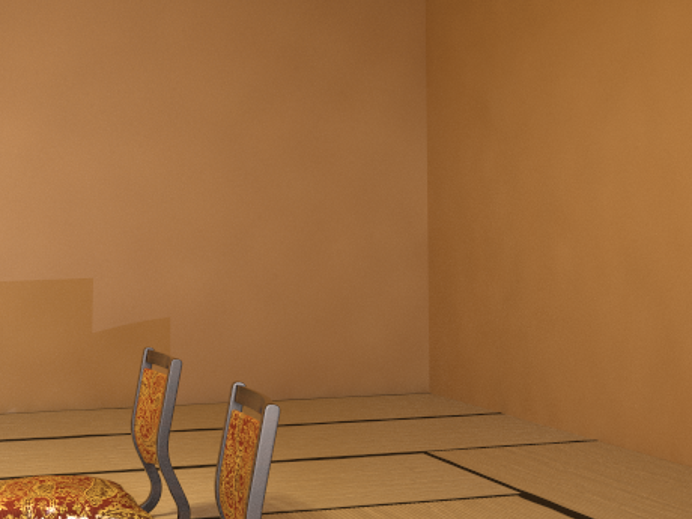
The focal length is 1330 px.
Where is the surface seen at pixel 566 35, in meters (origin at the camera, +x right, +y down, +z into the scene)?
(1.00, -1.01, 6.02)

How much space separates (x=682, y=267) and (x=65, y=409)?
341 centimetres

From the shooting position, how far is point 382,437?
235 inches

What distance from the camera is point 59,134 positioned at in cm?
698

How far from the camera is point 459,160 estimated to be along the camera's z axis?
7192 millimetres

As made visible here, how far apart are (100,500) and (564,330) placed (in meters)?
2.85

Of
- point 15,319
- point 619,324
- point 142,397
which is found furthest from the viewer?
point 15,319

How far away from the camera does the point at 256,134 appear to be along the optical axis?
24.0ft

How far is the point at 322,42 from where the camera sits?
7.43m

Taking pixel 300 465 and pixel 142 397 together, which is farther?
pixel 300 465

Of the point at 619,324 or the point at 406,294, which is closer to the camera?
the point at 619,324

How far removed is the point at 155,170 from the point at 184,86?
0.48 m

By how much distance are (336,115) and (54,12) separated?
1628 mm

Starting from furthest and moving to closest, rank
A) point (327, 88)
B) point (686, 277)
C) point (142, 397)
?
1. point (327, 88)
2. point (686, 277)
3. point (142, 397)

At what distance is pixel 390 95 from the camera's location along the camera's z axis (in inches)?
298

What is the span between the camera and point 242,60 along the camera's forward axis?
287 inches

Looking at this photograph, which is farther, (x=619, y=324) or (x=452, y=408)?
(x=452, y=408)

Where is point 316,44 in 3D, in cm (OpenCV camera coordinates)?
(-16, -120, 742)

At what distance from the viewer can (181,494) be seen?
3.86 metres

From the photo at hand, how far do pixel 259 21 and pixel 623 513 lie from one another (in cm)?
395

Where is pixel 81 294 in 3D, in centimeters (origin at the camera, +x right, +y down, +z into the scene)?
(-139, 18, 703)

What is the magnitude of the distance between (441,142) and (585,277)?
1788mm

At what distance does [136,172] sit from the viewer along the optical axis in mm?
7108
